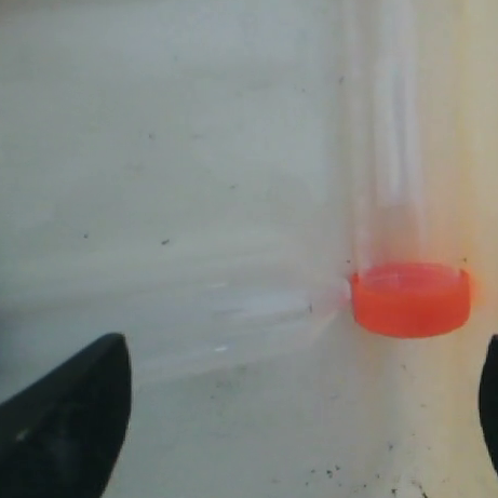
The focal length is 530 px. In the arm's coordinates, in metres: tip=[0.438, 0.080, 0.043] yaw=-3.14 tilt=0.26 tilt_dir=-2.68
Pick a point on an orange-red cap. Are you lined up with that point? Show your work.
Orange-red cap: pixel (401, 299)
Spot straight below the gripper: (277, 309)
Error right in the image ≈ 0.034 m
Error up in the image ≈ 0.006 m
Image right, in the arm's axes = (cos(yaw), sin(yaw)) = (cos(-3.14), sin(-3.14)) = (-1.000, -0.002)
Image up, in the arm's axes = (-sin(yaw), cos(yaw)) = (0.002, -1.000)
Move = error right · image right + error up · image up = 0.034 · (-1.000, -0.002) + 0.006 · (0.002, -1.000) = (-0.034, -0.006) m
New position = tip + move = (0.438, 0.080) + (-0.034, -0.006) = (0.404, 0.074) m
Distance to move = √((-0.034)² + (-0.006)²) = 0.035 m
Lined up (within 0.02 m)? 0.035 ≥ 0.02, so no
